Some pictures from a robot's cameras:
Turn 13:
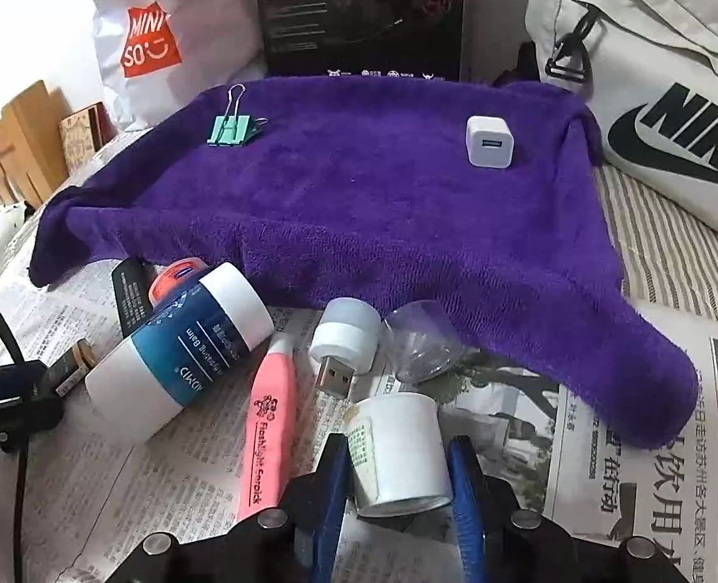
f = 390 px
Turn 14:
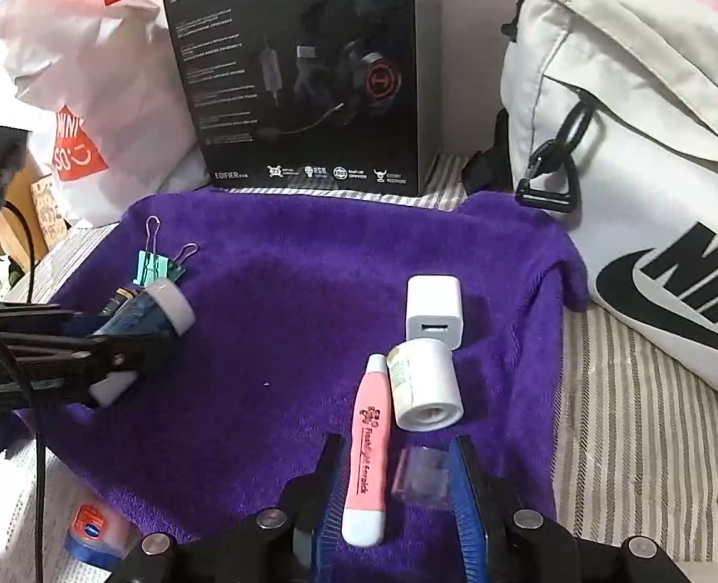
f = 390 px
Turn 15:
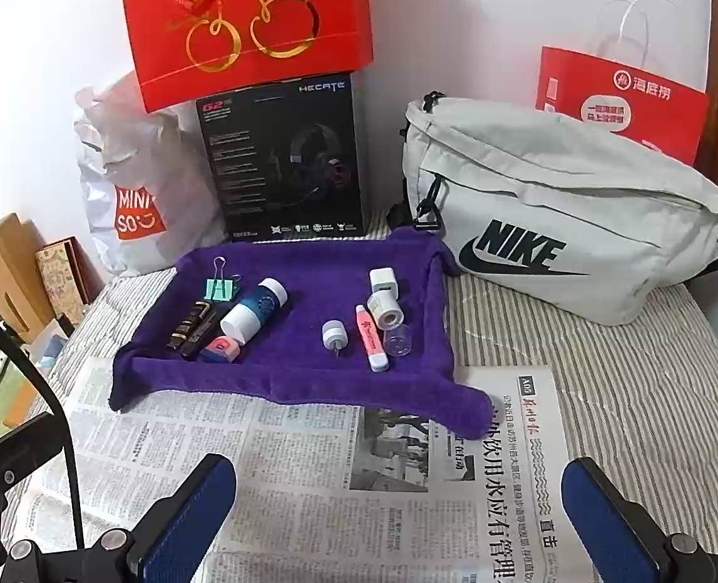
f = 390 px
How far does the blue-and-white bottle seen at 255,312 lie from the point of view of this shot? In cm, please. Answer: ~39.3 cm.
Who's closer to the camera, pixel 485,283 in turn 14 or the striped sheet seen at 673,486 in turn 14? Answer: The striped sheet seen at 673,486 in turn 14.
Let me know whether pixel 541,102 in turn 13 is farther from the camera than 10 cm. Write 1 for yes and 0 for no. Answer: 1
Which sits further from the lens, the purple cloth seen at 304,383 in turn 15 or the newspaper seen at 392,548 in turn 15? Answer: The purple cloth.
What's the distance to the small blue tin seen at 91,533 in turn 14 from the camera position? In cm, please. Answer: ~12.3 cm.
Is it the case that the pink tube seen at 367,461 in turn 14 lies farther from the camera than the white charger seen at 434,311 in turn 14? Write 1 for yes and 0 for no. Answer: 0
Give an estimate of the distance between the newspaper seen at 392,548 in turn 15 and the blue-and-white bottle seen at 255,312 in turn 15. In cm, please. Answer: ~26.5 cm.
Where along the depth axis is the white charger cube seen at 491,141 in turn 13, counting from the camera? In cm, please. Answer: ~21.8 cm.
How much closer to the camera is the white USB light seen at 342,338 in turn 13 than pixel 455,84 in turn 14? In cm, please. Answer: 18.0 cm.
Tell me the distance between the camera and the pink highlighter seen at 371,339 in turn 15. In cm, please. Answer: ~36.6 cm.
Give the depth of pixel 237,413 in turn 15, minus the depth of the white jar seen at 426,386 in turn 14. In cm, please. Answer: 18.8 cm.
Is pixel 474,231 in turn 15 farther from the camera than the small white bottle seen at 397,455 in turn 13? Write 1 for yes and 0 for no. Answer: 1
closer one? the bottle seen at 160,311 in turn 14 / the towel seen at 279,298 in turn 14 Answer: The bottle.
